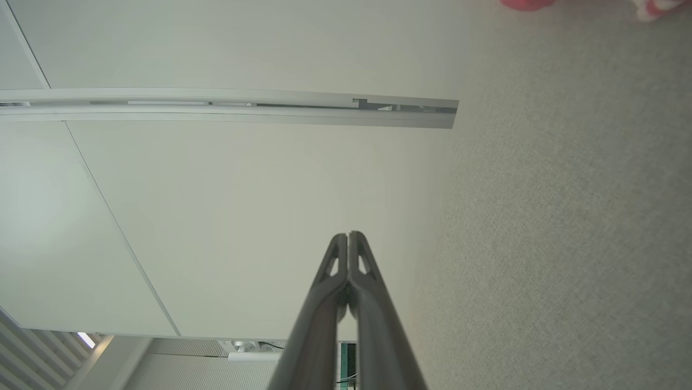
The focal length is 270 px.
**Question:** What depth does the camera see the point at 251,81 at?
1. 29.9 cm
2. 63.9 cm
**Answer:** 2.

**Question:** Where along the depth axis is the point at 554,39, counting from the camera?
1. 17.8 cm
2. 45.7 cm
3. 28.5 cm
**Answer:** 1.

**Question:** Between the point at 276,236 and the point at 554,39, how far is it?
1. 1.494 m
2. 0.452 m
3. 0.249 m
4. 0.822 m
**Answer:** 4.

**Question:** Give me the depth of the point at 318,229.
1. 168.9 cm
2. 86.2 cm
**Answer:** 2.

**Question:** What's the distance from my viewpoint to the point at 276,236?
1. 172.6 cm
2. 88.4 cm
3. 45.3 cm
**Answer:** 2.

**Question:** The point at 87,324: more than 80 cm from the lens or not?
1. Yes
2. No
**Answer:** 1.

